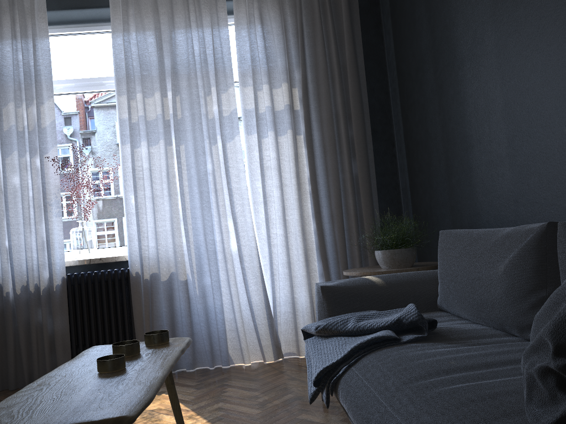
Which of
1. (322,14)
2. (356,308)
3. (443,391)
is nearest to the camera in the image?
(443,391)

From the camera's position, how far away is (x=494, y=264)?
5.61ft

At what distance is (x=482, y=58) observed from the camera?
2.40 meters

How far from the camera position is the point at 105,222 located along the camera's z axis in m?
3.83

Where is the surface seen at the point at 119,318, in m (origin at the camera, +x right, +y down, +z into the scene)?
(-1.15, 0.69, 3.44)

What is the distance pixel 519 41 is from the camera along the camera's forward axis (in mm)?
2079

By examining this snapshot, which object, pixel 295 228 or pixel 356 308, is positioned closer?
pixel 356 308

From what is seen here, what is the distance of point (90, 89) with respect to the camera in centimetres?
386

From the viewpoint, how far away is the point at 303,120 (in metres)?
3.60

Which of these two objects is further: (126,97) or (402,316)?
(126,97)

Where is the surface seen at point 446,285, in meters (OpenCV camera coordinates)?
(0.69, 0.28, 2.08)

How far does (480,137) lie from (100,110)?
2.85 metres

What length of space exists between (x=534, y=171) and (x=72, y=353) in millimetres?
3069

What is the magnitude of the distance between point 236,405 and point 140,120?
2.09 m

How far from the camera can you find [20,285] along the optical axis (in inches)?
132

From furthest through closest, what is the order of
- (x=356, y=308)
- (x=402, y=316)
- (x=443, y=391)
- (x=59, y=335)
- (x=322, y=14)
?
(x=322, y=14), (x=59, y=335), (x=356, y=308), (x=402, y=316), (x=443, y=391)

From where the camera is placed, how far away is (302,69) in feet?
11.7

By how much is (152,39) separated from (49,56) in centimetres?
74

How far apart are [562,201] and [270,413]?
1.59 metres

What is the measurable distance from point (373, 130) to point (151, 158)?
5.54 ft

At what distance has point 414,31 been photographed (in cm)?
323

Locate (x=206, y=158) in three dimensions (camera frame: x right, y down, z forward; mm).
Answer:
(-548, -438, 3507)
